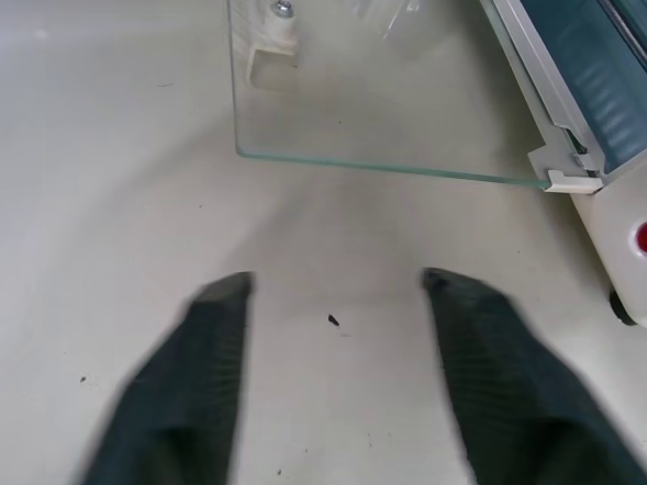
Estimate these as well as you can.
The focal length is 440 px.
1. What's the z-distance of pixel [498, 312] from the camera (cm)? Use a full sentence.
In camera coordinates, pixel [498, 312] has a depth of 7.3 cm.
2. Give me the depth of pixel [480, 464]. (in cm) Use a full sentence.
From the lens, pixel [480, 464] is about 7.0 cm away.
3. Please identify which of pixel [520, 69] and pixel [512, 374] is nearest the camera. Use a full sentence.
Of pixel [520, 69] and pixel [512, 374], the lower depth value goes to pixel [512, 374].
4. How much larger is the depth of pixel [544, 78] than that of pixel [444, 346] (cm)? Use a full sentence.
Subtracting the depth of pixel [444, 346] from that of pixel [544, 78] gives 11.0 cm.
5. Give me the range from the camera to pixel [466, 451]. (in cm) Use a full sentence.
Relative to the camera, pixel [466, 451] sits at a depth of 7.5 cm.
